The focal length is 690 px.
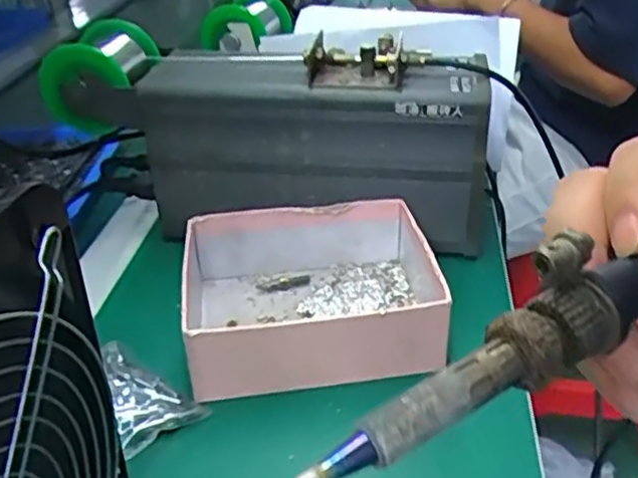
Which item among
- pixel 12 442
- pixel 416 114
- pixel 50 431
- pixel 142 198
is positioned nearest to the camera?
pixel 12 442

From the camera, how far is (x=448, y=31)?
1.998ft

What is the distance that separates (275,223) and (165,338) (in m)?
0.113

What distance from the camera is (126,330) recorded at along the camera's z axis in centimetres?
47.8

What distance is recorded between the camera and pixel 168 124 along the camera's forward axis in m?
0.522

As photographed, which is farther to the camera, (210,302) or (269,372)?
(210,302)

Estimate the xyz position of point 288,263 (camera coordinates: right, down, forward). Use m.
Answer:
(-0.023, 0.019, 0.527)

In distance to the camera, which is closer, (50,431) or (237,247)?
(50,431)

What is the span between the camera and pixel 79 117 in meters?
0.564

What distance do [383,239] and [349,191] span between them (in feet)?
0.153

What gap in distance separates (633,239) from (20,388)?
195 mm

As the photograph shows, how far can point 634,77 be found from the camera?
74.3 cm

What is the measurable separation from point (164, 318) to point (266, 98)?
0.567 ft

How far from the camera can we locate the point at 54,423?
252 mm

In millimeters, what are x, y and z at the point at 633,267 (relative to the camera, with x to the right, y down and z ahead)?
(88, 8, 190)

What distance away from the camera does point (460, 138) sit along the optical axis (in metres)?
0.481

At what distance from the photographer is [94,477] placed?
29.1cm

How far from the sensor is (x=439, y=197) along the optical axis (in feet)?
1.670

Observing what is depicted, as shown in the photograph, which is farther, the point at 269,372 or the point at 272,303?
the point at 272,303

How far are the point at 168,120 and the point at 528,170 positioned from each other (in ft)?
1.899

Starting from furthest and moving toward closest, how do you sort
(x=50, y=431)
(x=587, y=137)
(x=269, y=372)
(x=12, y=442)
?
(x=587, y=137) > (x=269, y=372) > (x=50, y=431) > (x=12, y=442)

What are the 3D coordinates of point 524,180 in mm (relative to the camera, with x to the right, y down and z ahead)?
(281, -80, 934)

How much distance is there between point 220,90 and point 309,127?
0.227 ft
